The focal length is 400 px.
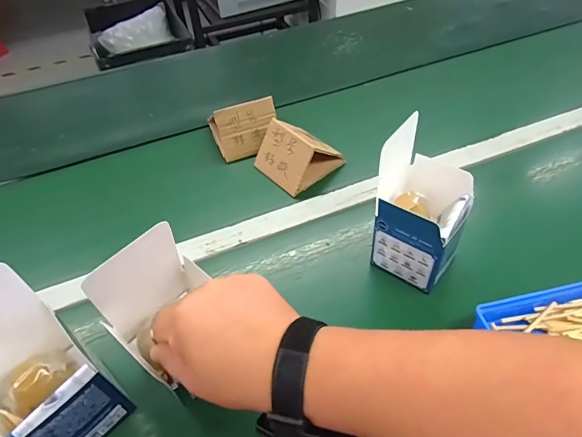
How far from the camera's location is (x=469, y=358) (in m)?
0.22

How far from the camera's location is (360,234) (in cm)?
54.5

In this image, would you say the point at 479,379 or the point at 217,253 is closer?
the point at 479,379

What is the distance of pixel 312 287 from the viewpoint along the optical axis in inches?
19.73

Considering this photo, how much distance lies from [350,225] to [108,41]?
2208 mm

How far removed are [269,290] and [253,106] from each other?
41.5cm

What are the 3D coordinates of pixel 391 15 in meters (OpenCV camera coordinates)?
(0.248, -0.501, 0.976)

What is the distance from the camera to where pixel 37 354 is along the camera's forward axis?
0.36 m

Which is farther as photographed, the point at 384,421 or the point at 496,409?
the point at 384,421

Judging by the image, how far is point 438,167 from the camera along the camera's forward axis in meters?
0.45

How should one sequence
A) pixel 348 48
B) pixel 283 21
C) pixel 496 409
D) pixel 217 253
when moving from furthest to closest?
pixel 283 21
pixel 348 48
pixel 217 253
pixel 496 409

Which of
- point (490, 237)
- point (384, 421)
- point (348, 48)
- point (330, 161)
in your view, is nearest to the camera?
point (384, 421)

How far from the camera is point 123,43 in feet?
7.28

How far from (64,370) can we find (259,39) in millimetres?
819

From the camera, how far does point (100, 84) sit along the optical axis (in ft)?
2.71

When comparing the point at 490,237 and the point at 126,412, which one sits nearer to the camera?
the point at 126,412

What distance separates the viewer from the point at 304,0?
1.98 meters

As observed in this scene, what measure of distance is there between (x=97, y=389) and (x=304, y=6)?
2.07m

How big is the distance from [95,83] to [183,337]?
75.0 cm

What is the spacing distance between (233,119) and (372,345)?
482 millimetres

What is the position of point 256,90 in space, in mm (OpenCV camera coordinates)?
(-71, -265, 820)

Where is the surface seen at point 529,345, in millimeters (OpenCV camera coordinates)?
(134, 72, 223)

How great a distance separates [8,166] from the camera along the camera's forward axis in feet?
2.27
